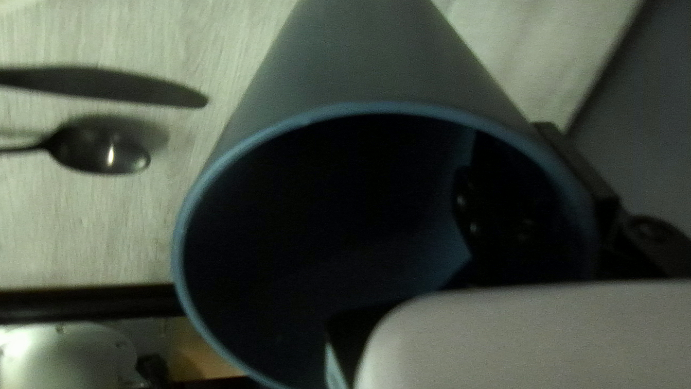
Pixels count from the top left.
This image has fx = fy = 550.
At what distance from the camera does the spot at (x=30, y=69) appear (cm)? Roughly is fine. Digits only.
31
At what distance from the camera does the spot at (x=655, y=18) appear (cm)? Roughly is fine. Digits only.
45
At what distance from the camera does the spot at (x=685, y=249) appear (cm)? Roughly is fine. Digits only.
12
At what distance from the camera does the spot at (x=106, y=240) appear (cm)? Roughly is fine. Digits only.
42
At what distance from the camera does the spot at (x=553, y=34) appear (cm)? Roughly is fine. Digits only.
42
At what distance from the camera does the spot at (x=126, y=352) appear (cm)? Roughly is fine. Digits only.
49
